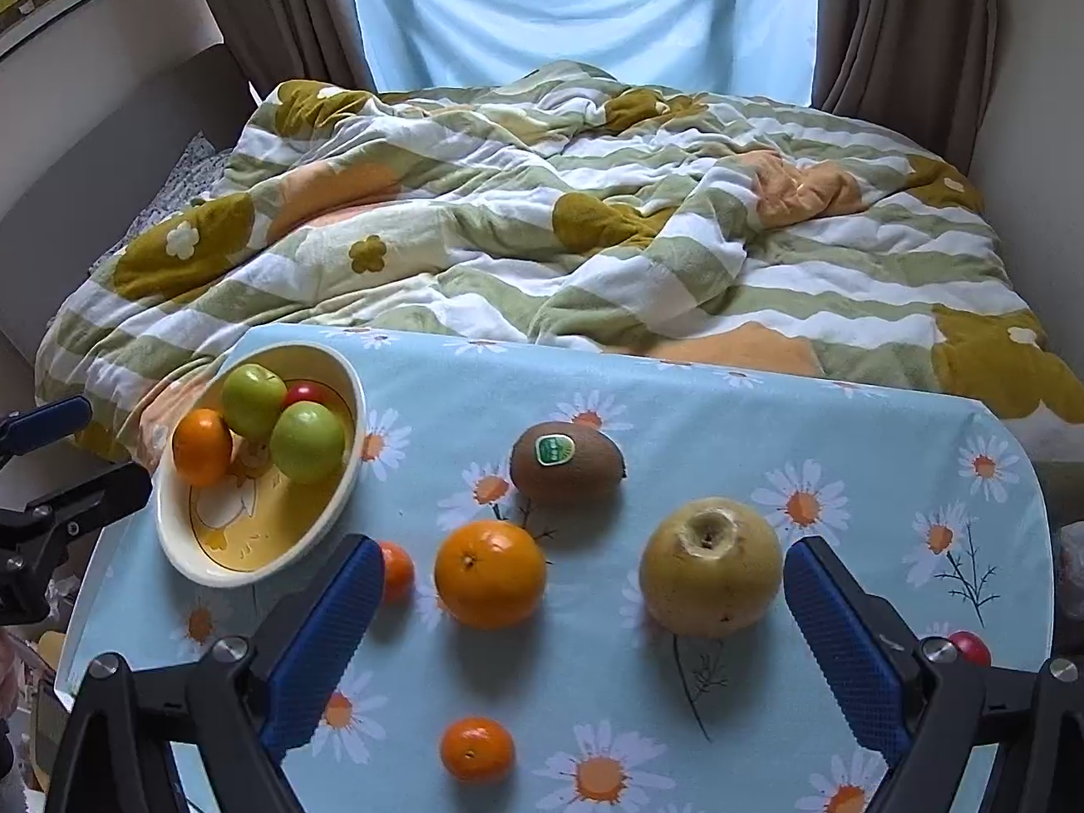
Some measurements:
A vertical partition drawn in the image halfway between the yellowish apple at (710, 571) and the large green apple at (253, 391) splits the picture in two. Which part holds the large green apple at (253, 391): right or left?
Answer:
Left
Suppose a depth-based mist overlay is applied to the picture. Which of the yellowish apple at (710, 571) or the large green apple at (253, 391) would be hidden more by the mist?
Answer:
The large green apple
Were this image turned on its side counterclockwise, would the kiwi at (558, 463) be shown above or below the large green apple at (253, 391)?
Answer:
Above
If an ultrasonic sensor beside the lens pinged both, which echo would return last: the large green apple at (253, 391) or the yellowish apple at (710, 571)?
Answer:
The large green apple
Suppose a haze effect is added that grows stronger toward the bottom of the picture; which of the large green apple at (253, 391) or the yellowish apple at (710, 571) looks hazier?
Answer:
The yellowish apple
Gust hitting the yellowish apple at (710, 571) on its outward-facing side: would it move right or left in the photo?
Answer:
Left
